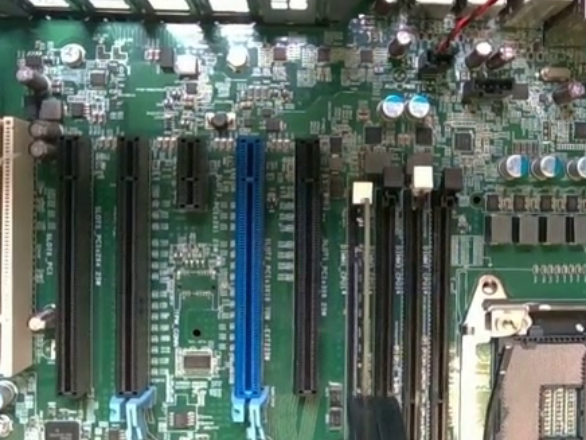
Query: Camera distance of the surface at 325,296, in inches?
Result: 7.6
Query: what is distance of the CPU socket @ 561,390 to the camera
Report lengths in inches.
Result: 7.5
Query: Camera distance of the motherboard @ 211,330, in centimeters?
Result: 19.4
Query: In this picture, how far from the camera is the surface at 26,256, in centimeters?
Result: 18.8
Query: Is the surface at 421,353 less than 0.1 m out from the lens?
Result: no
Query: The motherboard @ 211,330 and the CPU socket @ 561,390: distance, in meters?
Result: 0.132
